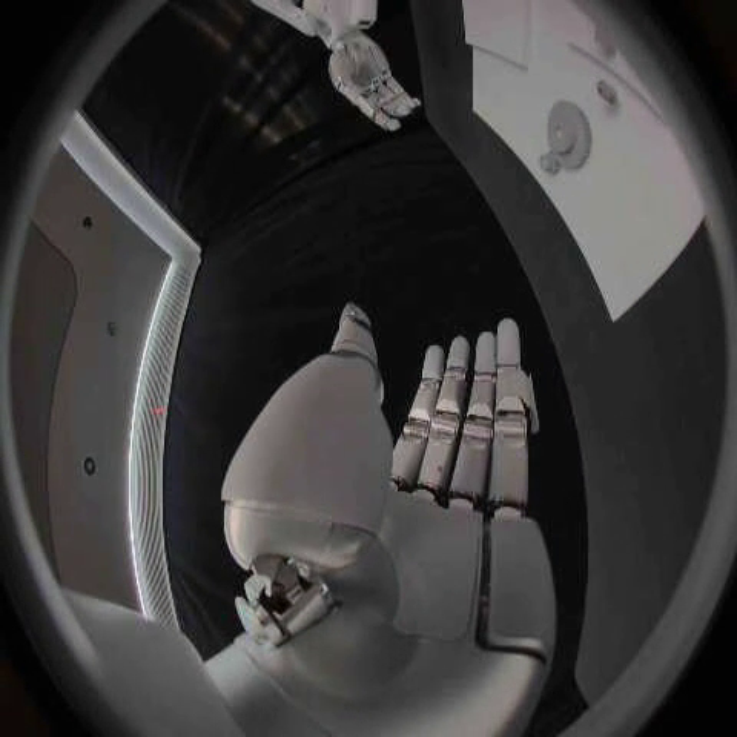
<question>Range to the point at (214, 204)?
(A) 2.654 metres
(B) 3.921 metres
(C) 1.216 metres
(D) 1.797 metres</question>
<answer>C</answer>
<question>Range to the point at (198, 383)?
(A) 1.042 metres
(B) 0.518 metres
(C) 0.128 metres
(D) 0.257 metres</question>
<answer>A</answer>
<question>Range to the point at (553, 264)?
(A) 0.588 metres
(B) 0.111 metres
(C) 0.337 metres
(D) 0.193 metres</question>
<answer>D</answer>
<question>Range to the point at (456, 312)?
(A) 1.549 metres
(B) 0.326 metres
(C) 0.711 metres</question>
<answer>C</answer>
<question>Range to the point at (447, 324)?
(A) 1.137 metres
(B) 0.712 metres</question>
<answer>B</answer>
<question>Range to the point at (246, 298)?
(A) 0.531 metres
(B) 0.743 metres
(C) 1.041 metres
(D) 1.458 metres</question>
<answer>C</answer>
